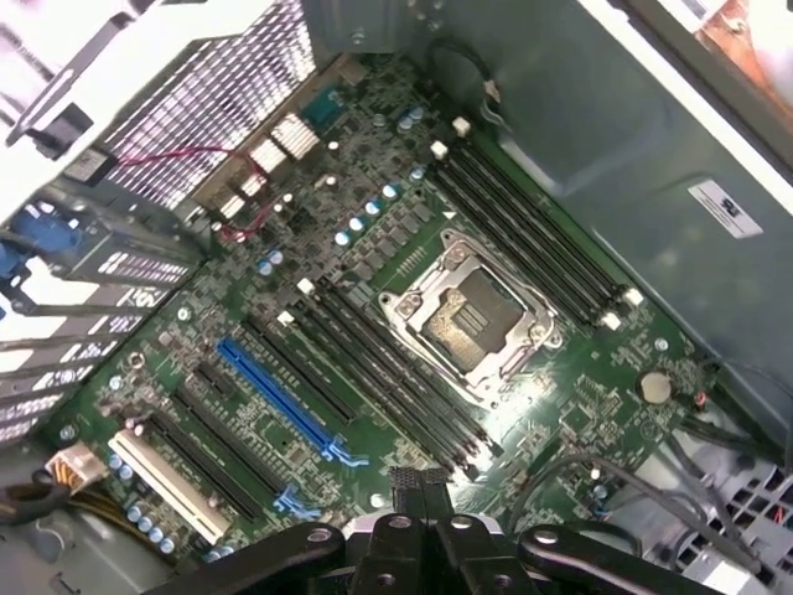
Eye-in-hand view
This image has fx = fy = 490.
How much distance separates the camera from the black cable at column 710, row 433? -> 32.7 cm
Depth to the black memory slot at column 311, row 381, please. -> 29.6 cm
